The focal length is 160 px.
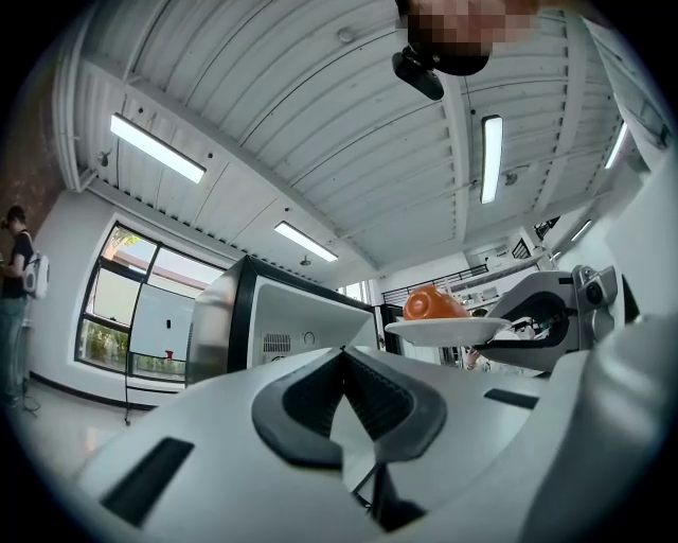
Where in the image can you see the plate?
(446,331)

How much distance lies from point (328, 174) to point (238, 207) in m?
1.357

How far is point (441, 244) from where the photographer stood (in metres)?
3.082

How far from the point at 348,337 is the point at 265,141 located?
6.060 feet

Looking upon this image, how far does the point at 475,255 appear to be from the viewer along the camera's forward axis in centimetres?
700.8

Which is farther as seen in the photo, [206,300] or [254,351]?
[254,351]

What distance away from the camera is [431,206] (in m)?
2.175

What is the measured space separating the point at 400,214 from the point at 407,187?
528mm

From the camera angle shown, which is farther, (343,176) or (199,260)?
(199,260)

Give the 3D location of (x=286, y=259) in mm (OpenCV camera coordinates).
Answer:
(-1172, -235, 3377)

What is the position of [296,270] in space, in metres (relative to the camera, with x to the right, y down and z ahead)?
(-1.112, 0.023, 3.928)

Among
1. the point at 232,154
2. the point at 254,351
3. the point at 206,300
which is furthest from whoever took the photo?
the point at 232,154

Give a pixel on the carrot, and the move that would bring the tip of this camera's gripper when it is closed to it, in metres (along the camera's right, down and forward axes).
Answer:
(432, 303), offset (0.065, -0.027, 0.005)

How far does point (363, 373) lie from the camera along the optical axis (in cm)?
8.4

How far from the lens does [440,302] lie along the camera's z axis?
0.373 feet

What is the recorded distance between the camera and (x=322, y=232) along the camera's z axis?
264.5 centimetres

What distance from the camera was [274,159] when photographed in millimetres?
1449

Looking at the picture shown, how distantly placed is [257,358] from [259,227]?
8.257 feet

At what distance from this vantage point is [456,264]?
21.359ft
